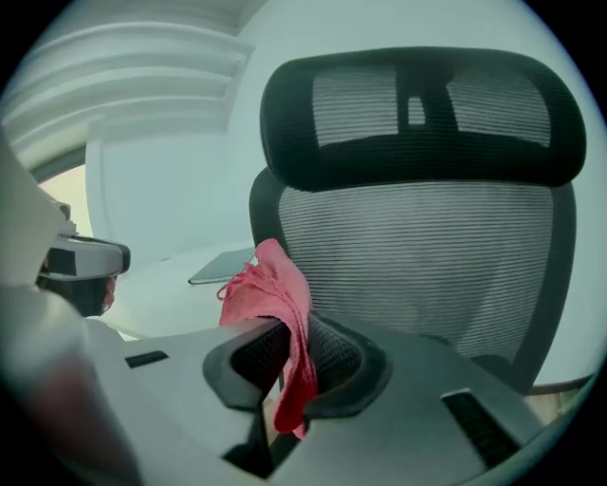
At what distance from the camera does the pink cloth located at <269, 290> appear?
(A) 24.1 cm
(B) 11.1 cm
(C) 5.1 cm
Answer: (B) 11.1 cm
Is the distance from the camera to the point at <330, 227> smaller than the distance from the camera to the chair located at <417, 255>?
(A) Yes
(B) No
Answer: (B) No
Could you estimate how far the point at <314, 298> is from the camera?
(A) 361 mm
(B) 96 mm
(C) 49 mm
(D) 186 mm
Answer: (D) 186 mm
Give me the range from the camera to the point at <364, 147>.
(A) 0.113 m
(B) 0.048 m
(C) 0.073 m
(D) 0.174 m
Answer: (A) 0.113 m
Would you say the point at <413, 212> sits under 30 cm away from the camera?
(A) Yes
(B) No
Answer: (A) Yes
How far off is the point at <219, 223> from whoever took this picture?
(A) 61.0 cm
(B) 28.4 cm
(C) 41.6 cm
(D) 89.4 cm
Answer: (D) 89.4 cm
